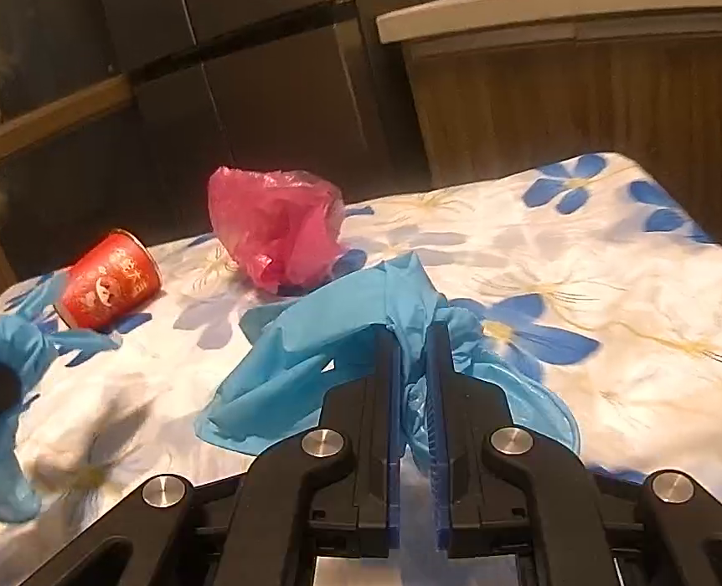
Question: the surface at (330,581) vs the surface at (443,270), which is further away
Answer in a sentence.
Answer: Between the surface at (330,581) and the surface at (443,270), the one lying at greater depth is the surface at (443,270).

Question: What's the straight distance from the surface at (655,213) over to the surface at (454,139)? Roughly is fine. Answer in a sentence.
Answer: The direct distance between the surface at (655,213) and the surface at (454,139) works out to 619 millimetres.

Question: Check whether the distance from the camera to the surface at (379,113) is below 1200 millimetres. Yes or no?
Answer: Yes

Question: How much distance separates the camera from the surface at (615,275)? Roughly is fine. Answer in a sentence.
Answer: The surface at (615,275) sits 299 millimetres from the camera.

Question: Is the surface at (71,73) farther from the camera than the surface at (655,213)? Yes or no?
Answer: Yes

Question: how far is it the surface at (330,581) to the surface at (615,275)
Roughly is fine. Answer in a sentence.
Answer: The Euclidean distance from the surface at (330,581) to the surface at (615,275) measures 243 millimetres.

